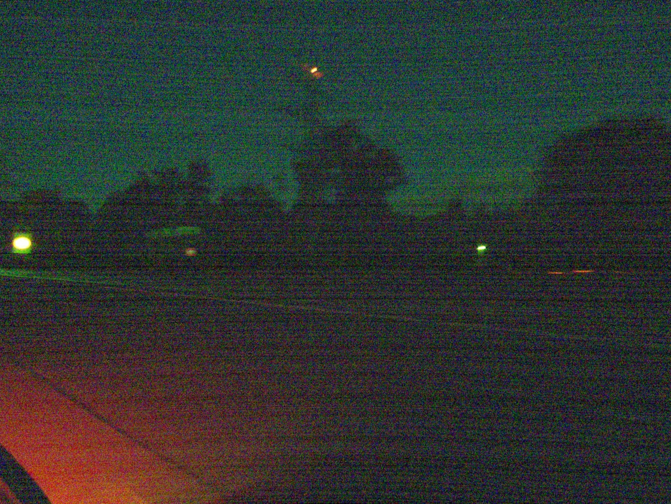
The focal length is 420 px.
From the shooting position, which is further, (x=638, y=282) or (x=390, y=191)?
(x=390, y=191)

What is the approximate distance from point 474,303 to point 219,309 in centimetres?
706

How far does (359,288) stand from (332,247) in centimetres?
5313

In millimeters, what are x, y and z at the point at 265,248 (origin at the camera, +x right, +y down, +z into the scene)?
(-11373, -569, 68153)

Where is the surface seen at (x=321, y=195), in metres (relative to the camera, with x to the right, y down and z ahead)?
(-2.35, -9.35, 70.92)

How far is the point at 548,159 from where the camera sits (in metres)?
52.3

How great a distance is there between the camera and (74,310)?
12.3 metres

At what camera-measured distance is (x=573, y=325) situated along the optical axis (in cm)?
816

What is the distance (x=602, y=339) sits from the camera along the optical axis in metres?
6.96

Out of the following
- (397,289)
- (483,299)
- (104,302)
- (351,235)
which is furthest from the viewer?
(351,235)

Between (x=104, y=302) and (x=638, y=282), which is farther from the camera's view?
(x=104, y=302)

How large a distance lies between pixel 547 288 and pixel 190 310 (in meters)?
9.07

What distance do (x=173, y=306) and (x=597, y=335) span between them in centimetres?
1115

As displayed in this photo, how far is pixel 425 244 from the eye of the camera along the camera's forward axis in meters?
77.2

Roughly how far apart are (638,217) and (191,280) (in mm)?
50415

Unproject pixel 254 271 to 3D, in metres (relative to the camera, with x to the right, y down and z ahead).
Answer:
(-2.98, 0.70, 15.37)

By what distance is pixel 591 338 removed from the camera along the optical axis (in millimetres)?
7109

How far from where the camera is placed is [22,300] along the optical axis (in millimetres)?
15914

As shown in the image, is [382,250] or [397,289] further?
[382,250]

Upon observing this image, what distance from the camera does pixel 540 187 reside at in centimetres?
5644

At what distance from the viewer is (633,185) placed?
168 ft

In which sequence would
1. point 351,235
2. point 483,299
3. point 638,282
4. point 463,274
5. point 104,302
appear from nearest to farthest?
point 638,282 → point 483,299 → point 463,274 → point 104,302 → point 351,235

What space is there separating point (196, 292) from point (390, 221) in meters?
60.6
